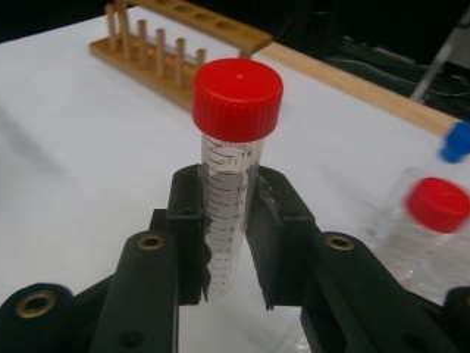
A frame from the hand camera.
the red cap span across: 17 mm
